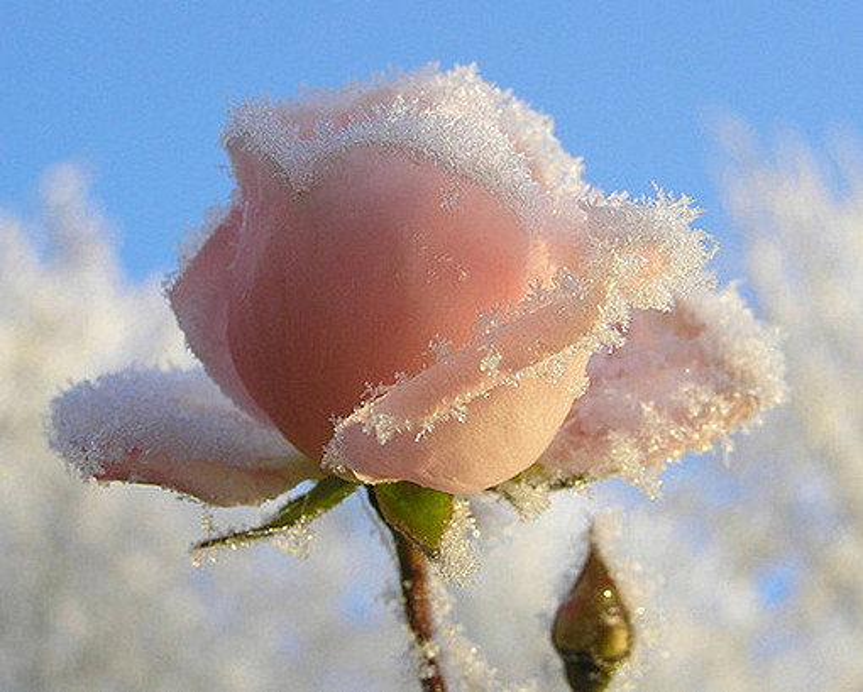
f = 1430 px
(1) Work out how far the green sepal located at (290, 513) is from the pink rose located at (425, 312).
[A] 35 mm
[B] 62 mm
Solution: A
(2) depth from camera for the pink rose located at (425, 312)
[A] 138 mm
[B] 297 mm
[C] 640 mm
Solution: A
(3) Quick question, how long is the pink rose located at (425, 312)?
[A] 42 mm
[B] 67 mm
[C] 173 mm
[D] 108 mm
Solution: B
